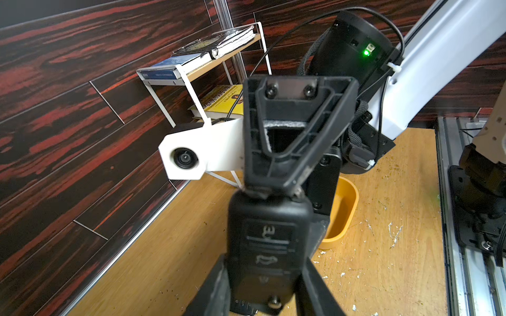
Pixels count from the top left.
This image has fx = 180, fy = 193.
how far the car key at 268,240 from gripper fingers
Close to 3.0 centimetres.
